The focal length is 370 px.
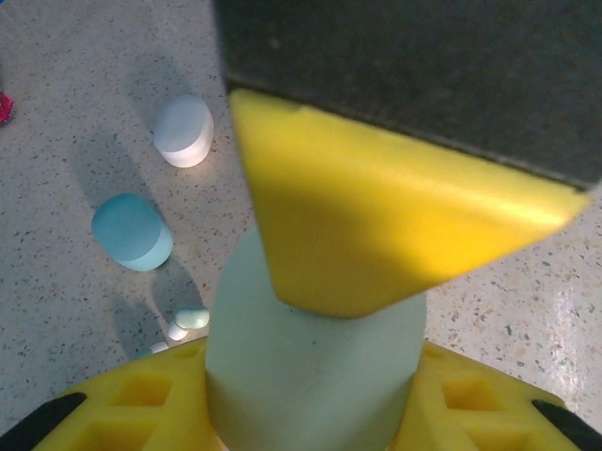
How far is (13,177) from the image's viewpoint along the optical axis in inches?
12.30

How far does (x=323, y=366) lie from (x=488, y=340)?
173 millimetres

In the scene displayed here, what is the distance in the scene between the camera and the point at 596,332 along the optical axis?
0.640ft

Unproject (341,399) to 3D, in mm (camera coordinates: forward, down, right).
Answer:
(65, 31, 7)

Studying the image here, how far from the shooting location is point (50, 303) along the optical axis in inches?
9.85

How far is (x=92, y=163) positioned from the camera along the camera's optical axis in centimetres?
30.7

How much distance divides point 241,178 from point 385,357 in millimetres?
227

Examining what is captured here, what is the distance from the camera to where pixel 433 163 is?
0.032 metres

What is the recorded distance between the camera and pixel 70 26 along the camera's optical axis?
0.413m

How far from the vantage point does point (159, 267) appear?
0.824 ft

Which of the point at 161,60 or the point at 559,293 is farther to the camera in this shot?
the point at 161,60

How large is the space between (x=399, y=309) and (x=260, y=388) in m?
0.030

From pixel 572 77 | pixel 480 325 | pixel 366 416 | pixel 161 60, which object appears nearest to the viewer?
pixel 572 77

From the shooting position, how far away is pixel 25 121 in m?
0.345

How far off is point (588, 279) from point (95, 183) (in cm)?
35.0

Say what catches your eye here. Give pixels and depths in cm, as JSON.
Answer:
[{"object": "charging case", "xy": [315, 376], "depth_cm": 6.5}]

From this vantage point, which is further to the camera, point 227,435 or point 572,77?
point 227,435

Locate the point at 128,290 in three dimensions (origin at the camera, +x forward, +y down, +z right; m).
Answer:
(0.246, 0.045, -0.117)
